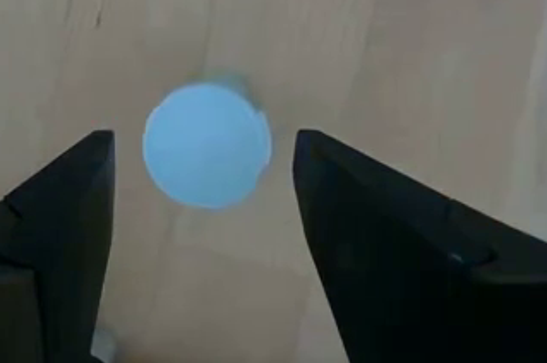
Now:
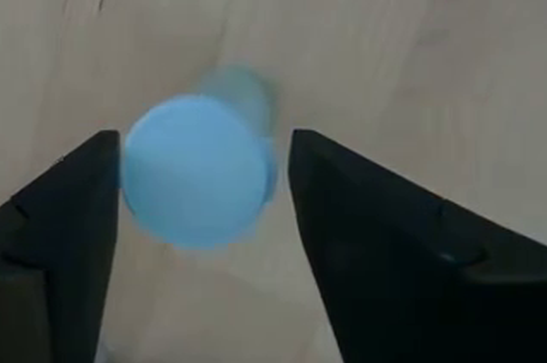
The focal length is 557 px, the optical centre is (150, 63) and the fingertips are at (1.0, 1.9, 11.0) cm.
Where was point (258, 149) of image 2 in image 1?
[258, 124]
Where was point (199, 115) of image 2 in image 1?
[207, 98]
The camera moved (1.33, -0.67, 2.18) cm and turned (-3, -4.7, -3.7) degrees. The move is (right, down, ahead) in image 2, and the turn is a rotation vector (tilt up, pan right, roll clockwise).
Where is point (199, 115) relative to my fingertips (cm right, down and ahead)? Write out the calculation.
In image 1: (207, 98)
Lens distortion: small
Corrected for the turn = (207, 98) rotated by (3, 4.7, 3.7) degrees = (252, 74)
Parallax in x = 252 - 199 = 53 px
Pixels from centre = 252 - 150 = 102 px
Depth = (focal length * move right - pixels from centre * move ahead) / parallax = (557 * 1.33 - 102 * 2.18) / 53 = (740.81 - 222.36) / 53 = 518.45 / 53 = 9.8 cm
Right of the camera = (x - centre x) * depth / focal length = (199 - 150) * 9.8 / 557 = 0.9 cm
Down from the camera = (y - centre y) * depth / focal length = (115 - 63) * 9.8 / 557 = 0.9 cm
Offset = (right, down, depth) - fingertips = (0.9, 0.9, 9.8) - (1.0, 1.9, 11.0) = (-0.1, -1.0, -1.2) cm
Would closing now pinch that exact spot? maybe
